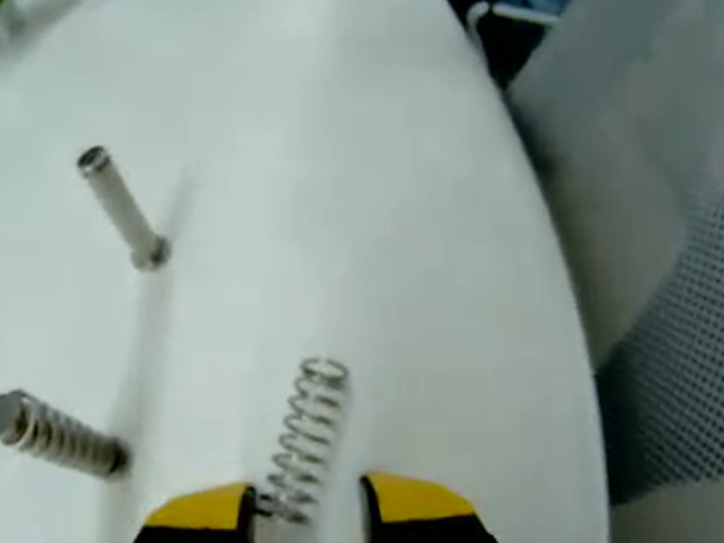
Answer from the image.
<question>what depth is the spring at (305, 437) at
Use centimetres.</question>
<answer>The spring at (305, 437) sits about 13.2cm away.</answer>
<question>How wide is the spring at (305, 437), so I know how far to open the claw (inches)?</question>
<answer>The spring at (305, 437): about 0.8in.</answer>
